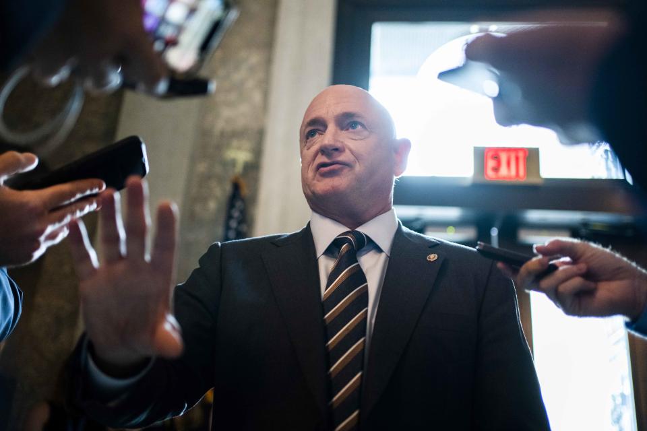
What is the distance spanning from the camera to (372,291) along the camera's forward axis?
1.56 m

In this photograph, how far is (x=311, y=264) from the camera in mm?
1592

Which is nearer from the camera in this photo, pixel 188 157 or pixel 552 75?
pixel 552 75

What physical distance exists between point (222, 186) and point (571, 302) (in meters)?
2.42

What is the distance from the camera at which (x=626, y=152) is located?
3.06 feet

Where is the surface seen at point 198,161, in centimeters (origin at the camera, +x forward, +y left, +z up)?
(345, 75, 32)

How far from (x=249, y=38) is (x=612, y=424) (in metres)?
3.03

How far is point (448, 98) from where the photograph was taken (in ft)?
11.6

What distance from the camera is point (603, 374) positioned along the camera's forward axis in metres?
2.98

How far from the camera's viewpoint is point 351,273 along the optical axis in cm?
153

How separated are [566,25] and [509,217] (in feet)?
7.98

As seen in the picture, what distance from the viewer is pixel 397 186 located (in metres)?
3.36

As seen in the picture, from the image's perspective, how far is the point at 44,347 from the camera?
9.73ft

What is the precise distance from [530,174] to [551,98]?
2.40 meters

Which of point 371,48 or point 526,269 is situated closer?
point 526,269

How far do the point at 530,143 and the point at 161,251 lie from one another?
113 inches

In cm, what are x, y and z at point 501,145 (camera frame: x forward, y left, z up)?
(339, -105, 41)

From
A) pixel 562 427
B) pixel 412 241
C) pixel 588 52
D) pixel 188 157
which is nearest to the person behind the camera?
pixel 588 52

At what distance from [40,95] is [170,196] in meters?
1.05

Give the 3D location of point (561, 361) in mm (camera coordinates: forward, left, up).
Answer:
(2992, -1241, -766)

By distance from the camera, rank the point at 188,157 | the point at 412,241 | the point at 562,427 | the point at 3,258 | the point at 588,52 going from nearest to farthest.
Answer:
the point at 588,52 < the point at 3,258 < the point at 412,241 < the point at 562,427 < the point at 188,157

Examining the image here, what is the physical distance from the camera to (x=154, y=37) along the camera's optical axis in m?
0.94
